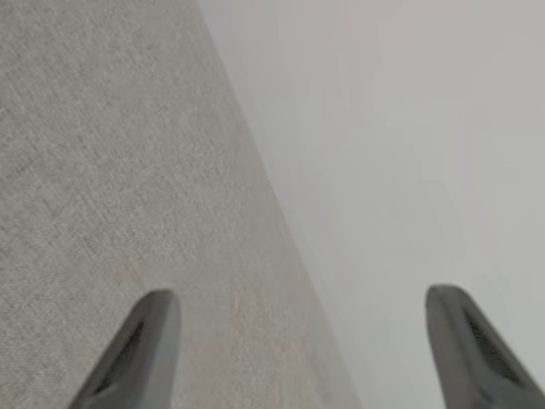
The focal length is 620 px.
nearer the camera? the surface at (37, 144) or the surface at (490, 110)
The surface at (37, 144).
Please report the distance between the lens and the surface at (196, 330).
28.0 centimetres.
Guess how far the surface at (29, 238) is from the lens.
20.4 centimetres.
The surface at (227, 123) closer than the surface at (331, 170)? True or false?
True.
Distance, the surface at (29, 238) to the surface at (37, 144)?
3.5 centimetres.
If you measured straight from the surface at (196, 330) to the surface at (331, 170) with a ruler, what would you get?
38.2 centimetres.
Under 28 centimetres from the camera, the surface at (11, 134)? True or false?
True.
